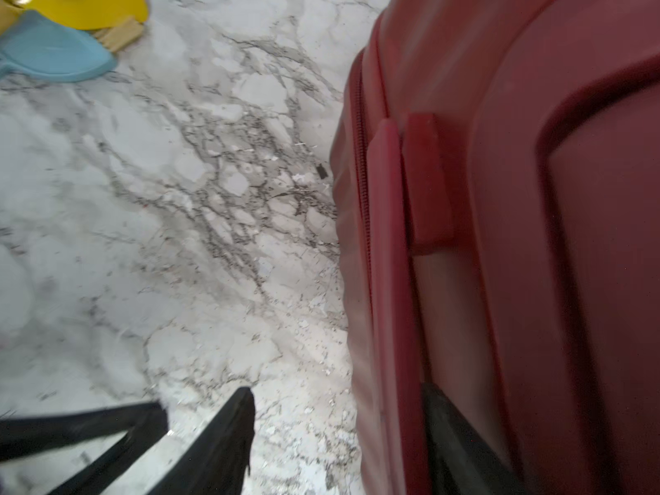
- At what distance from the camera does the point at (283,114) appear?
- roughly 0.28 metres
- what is distance of the point at (45,368) to the camera
- roughly 0.21 metres
- Estimate how far the point at (283,114) lies from the point at (35,99) in the physical scene.
- roughly 0.22 metres
